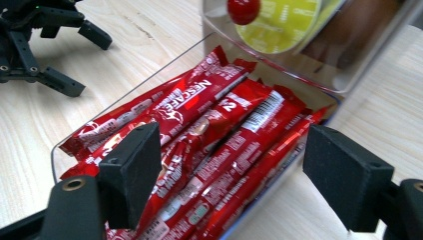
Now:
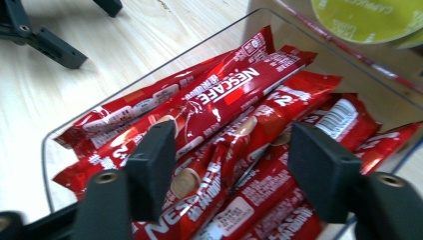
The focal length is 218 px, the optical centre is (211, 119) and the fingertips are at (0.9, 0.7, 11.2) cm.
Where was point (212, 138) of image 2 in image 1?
[178, 136]
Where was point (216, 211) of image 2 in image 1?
[179, 189]
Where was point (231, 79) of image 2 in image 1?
[190, 90]
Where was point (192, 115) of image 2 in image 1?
[159, 120]
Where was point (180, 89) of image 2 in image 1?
[152, 102]
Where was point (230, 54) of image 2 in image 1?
[191, 71]
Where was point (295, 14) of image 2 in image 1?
[227, 37]
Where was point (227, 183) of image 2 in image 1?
[188, 169]
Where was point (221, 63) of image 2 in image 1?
[183, 79]
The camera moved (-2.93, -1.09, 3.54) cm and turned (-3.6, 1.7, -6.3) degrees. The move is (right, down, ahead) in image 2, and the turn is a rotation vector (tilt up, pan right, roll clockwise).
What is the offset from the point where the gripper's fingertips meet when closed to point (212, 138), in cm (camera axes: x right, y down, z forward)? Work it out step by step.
Same point in image 1: (178, 136)
Lens distortion: small
Without the rotation = (178, 136) rotated by (3.6, -1.7, 6.3) degrees = (171, 118)
Parallax in x = 171 - 212 = -41 px
Pixels from centre = 171 - 211 = -40 px
Depth = (focal length × move right - pixels from centre × move ahead) / parallax = (218 × (-2.93) - (-40) × 3.54) / (-41) = (-638.74 - (-141.6)) / (-41) = -497.14 / (-41) = 12.1 cm
Right of the camera = (x - centre x) × depth / focal length = (212 - 211) × 12.1 / 218 = 0.1 cm
Down from the camera = (y - centre y) × depth / focal length = (138 - 119) × 12.1 / 218 = 1.1 cm
Offset = (right, down, depth) - fingertips = (0.1, 1.1, 12.1) - (0.9, 0.7, 11.2) = (-0.8, 0.4, 0.9) cm
Would closing now pinch that exact spot? maybe
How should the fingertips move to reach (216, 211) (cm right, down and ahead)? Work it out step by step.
Same point in image 1: (179, 189)
Lens distortion: small
Without the rotation = (179, 189) rotated by (3.6, -1.7, 6.3) degrees = (166, 170)
Parallax in x = 166 - 216 = -50 px
Pixels from centre = 166 - 211 = -45 px
Depth = (focal length × move right - pixels from centre × move ahead) / parallax = (218 × (-2.93) - (-45) × 3.54) / (-50) = (-638.74 - (-159.3)) / (-50) = -479.44 / (-50) = 9.6 cm
Right of the camera = (x - centre x) × depth / focal length = (216 - 211) × 9.6 / 218 = 0.2 cm
Down from the camera = (y - centre y) × depth / focal length = (211 - 119) × 9.6 / 218 = 4.1 cm
Offset = (right, down, depth) - fingertips = (0.2, 4.1, 9.6) - (0.9, 0.7, 11.2) = (-0.7, 3.4, -1.6) cm
Would closing now pinch that exact spot? no
